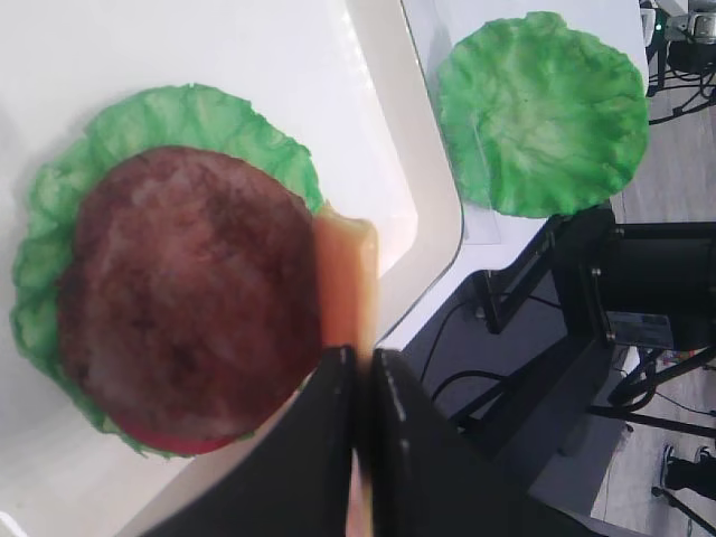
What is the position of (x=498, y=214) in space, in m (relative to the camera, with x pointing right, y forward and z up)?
(0.097, 0.381, 0.021)

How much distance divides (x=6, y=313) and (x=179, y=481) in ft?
0.29

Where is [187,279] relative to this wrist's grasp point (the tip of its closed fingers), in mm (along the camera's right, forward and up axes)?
(-50, 37, 18)

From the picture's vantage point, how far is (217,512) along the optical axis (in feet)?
0.20

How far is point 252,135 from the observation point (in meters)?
0.20

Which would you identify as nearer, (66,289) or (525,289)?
(66,289)

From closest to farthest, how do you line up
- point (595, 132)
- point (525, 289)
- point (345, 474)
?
point (345, 474)
point (595, 132)
point (525, 289)

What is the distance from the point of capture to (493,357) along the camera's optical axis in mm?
1589

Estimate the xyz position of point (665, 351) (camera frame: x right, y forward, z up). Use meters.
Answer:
(0.268, 0.485, -0.094)

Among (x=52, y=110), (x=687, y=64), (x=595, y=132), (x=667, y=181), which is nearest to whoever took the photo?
(x=52, y=110)

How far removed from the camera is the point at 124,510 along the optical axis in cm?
19.2

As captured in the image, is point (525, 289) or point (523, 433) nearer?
point (523, 433)

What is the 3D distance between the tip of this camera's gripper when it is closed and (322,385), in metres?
0.03

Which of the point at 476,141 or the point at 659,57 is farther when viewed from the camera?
the point at 659,57

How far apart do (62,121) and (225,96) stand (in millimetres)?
51

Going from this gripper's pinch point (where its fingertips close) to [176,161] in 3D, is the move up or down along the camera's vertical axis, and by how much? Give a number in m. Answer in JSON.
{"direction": "up", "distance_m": 0.052}

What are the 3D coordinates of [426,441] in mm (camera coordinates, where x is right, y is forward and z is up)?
(10, 80, -28)

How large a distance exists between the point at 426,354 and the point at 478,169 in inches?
42.98

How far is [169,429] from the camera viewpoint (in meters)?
0.15

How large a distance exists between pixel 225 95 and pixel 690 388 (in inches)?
146.07

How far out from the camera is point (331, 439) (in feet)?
0.27

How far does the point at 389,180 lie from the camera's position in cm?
29.2

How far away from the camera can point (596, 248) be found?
48.8cm

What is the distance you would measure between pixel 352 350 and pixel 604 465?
9.325ft

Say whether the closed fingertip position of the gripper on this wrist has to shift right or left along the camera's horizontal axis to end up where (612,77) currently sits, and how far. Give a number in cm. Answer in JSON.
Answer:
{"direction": "right", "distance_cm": 12.5}

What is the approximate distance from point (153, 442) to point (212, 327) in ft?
0.12

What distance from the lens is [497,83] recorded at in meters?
0.31
